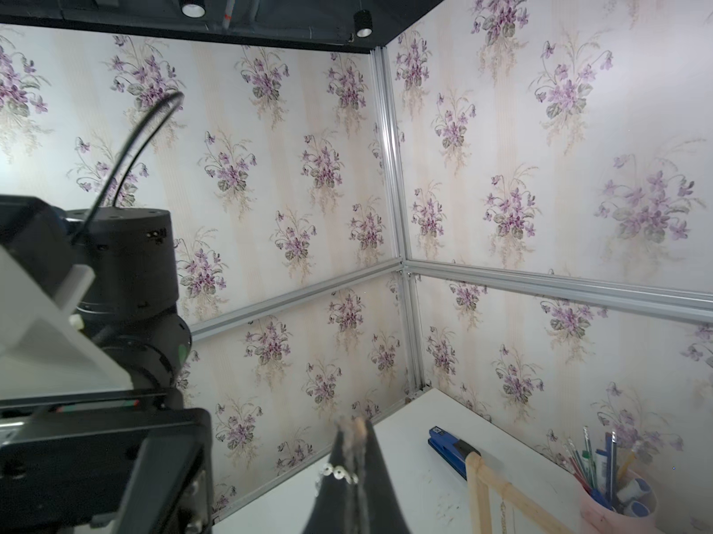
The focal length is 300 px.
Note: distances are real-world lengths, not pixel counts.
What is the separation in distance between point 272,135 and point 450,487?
2.711 ft

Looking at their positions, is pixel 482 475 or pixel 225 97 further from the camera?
pixel 225 97

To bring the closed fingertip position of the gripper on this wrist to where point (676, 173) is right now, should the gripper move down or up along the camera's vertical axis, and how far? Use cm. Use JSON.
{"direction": "up", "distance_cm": 17.4}

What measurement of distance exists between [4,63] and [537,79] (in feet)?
2.93

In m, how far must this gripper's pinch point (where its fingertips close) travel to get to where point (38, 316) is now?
0.11

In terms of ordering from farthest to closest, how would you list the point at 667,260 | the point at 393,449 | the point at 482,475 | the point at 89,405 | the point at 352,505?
the point at 393,449 > the point at 667,260 > the point at 482,475 > the point at 89,405 > the point at 352,505

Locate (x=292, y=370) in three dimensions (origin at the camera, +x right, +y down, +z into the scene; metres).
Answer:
(-0.169, 0.253, 0.789)

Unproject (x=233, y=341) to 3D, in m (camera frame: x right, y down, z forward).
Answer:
(-0.291, 0.164, 0.705)

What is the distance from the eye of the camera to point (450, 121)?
0.70 metres

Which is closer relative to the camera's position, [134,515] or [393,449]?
[134,515]

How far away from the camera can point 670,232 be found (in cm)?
45.0

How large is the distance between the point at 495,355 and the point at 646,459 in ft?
0.95

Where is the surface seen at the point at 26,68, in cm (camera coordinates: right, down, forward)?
(-54.2, -30.4, 47.9)

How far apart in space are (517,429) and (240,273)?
2.450 ft

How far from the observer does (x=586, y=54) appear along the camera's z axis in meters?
0.48

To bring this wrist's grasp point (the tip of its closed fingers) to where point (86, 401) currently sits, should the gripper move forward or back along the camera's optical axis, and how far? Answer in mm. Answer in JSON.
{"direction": "forward", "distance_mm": 36}

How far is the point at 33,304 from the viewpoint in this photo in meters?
0.10

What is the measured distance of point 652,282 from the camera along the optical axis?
1.563ft

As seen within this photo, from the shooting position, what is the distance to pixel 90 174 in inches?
21.11

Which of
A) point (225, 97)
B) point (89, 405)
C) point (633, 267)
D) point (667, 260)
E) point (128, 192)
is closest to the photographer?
point (89, 405)

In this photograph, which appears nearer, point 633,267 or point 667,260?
point 667,260

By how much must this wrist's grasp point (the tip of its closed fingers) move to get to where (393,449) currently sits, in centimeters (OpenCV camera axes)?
(9.2, 37.4, 65.5)

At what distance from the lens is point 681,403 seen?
47.9cm

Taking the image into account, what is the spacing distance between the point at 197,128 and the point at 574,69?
70.7cm

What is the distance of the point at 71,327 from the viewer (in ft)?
0.36

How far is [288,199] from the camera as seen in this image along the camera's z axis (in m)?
0.74

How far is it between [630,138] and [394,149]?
1.674 feet
